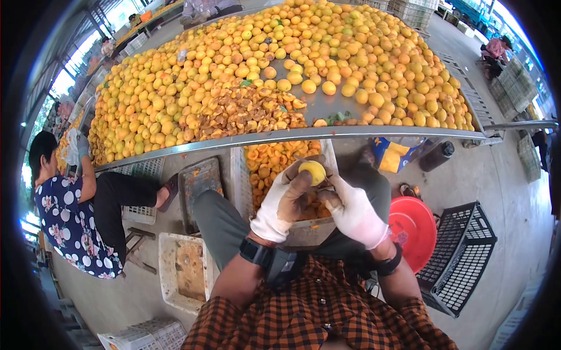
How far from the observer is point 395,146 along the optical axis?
0.694 m

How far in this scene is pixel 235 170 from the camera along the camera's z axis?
62.9cm

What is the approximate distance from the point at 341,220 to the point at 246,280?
0.626 feet

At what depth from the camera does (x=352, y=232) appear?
9.77 inches

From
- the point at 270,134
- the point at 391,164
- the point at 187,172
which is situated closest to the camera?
the point at 270,134

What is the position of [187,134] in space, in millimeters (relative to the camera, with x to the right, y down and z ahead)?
(-313, -121, 469)

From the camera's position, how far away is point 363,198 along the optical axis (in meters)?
0.263

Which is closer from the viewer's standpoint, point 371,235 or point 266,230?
point 371,235

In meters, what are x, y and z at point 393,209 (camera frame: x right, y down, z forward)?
(0.527, 0.178, 0.803)

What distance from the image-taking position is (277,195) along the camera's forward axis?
269 millimetres

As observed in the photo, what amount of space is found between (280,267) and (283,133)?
30.3cm

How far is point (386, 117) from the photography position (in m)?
0.449

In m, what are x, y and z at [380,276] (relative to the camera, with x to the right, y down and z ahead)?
(0.161, 0.182, 0.254)

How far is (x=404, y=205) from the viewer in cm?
79.0

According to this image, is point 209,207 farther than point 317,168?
Yes

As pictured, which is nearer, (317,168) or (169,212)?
(317,168)

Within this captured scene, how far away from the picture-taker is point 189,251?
0.802 meters

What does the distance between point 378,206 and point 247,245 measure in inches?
12.70

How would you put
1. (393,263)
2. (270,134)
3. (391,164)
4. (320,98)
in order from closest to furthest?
(393,263) < (270,134) < (320,98) < (391,164)

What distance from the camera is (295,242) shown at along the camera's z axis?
2.602ft

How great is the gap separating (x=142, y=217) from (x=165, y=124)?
2.318 feet

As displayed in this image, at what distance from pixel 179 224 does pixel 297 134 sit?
0.864m

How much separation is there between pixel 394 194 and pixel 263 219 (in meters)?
0.823
